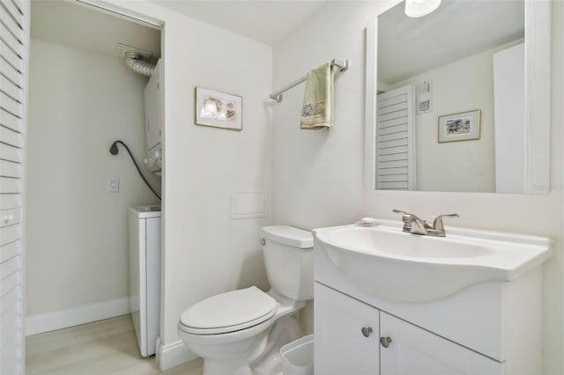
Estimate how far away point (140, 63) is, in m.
2.092
